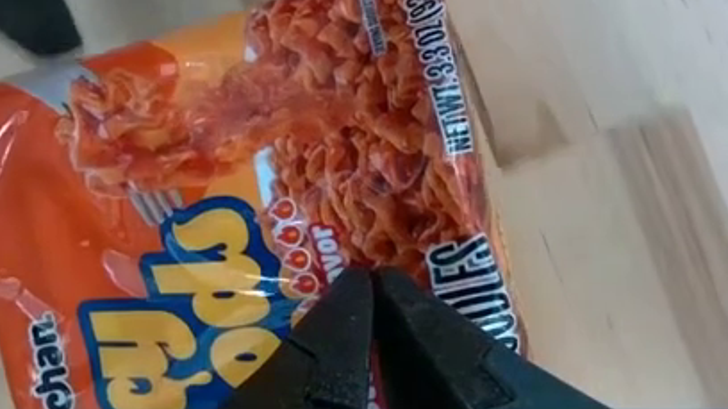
From where the picture was taken, point (500, 381) is about 2.6 inches away.
The 3D distance between point (413, 206) and point (122, 100) comes to 2.4 inches.
Point (188, 374) appears at a camera distance of 4.3 inches.
